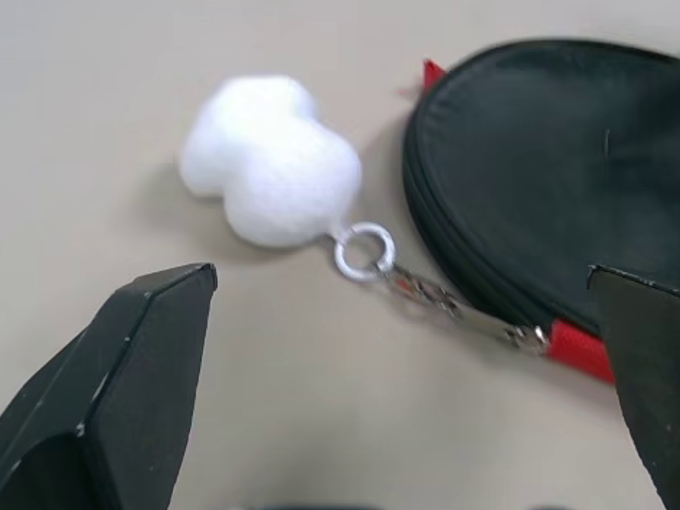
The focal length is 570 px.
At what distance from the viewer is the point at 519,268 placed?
0.174 m

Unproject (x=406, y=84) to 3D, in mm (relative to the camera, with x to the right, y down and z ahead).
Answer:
(31, -79, 258)

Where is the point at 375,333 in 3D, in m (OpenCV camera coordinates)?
(0.012, 0.025, 0.180)

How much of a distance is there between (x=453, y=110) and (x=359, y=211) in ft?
0.187

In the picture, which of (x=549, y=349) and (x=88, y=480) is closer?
(x=88, y=480)

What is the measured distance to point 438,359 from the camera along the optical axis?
0.174 m

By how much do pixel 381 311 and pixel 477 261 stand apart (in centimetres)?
3.5

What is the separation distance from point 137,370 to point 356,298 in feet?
0.399

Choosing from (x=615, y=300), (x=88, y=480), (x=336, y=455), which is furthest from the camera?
(x=336, y=455)

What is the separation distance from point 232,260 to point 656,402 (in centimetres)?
14.0

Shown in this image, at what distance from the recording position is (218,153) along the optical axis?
0.185 m

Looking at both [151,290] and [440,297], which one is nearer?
[151,290]

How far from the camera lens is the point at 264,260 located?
0.194m

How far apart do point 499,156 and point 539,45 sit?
0.234 feet

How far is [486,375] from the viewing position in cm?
17.0

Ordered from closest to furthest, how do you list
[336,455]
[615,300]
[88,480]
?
[88,480], [615,300], [336,455]

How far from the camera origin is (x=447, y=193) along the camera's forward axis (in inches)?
7.58

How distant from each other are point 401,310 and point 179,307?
11.0 cm

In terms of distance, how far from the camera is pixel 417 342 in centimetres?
17.8

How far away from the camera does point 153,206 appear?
207 millimetres

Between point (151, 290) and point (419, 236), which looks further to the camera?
point (419, 236)

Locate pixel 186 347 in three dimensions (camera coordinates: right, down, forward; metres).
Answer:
(-0.023, 0.014, 0.089)

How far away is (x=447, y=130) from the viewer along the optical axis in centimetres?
21.3
